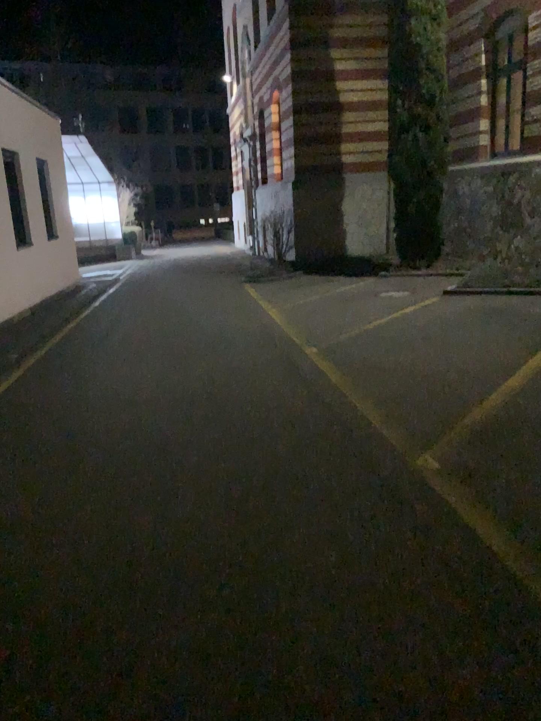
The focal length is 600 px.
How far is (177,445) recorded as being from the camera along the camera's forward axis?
427 centimetres

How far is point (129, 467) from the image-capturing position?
3.94m

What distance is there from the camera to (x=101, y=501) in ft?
11.4

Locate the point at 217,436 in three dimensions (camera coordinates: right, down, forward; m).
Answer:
(-0.38, 0.61, 4.38)

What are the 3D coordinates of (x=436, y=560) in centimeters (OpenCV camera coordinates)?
(73, 91, 261)

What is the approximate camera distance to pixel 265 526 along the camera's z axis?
304 centimetres

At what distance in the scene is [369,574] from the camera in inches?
101

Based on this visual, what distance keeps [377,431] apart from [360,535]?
4.72 ft

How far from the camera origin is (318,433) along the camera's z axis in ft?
14.1

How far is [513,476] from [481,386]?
1678mm

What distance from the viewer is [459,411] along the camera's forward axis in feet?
14.6

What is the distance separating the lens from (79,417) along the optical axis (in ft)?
16.2

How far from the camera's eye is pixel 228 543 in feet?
9.55

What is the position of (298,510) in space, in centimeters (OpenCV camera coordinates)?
(16, 84, 318)
